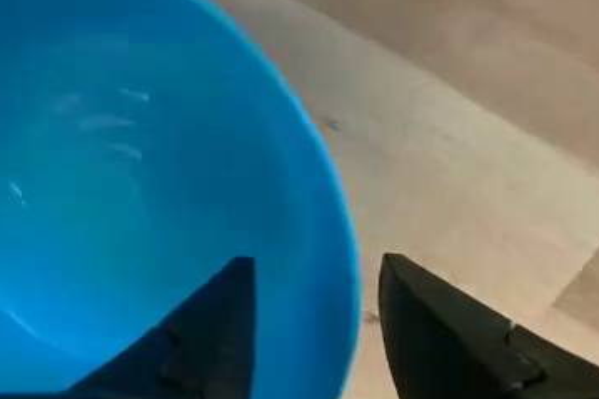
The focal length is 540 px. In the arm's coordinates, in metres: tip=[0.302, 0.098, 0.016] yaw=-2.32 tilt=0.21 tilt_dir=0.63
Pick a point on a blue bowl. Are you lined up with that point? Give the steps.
Blue bowl: pixel (22, 136)
Where the gripper would land: (332, 252)
Error right in the image: about -0.078 m
Error up in the image: about 0.022 m
Image right, in the arm's axes = (cos(yaw), sin(yaw)) = (cos(-2.32), sin(-2.32)) = (-0.681, -0.732)
Image up, in the arm's axes = (-sin(yaw), cos(yaw)) = (0.732, -0.681)
Move = error right * image right + error up * image up = -0.078 * (-0.681, -0.732) + 0.022 * (0.732, -0.681) = (0.069, 0.042) m
Goal = tip + move = (0.302, 0.098) + (0.069, 0.042) = (0.371, 0.140) m
Length of the move = sqrt(0.069^2 + 0.042^2) = 0.081 m
Lined up (within 0.02 m)? 0.081 >= 0.02, so no
